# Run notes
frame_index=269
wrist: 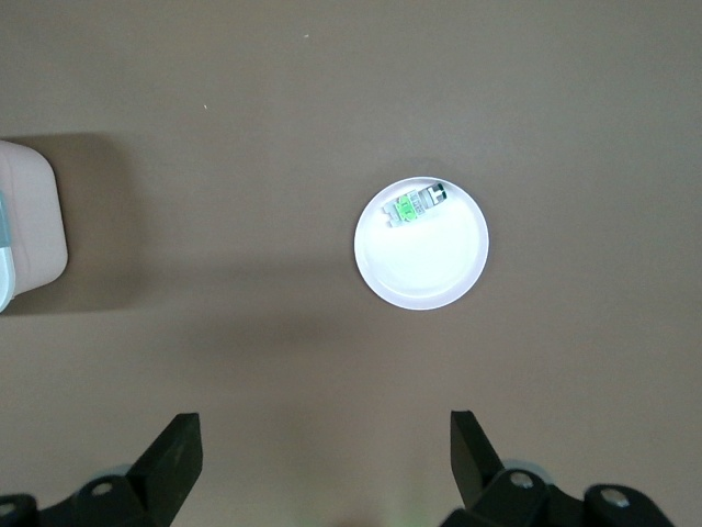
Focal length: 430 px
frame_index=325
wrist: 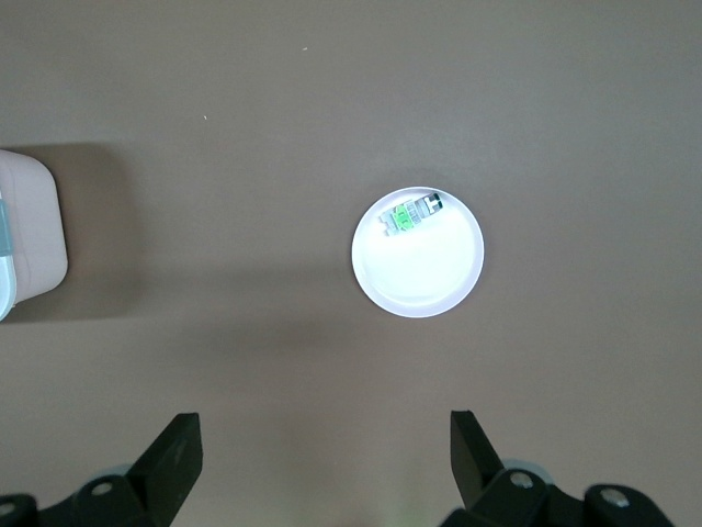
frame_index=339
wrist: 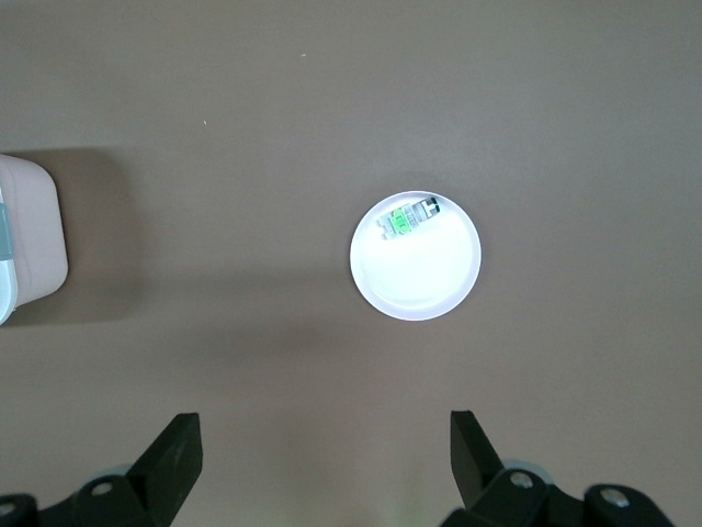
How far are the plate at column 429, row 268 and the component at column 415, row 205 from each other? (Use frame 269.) 95 mm
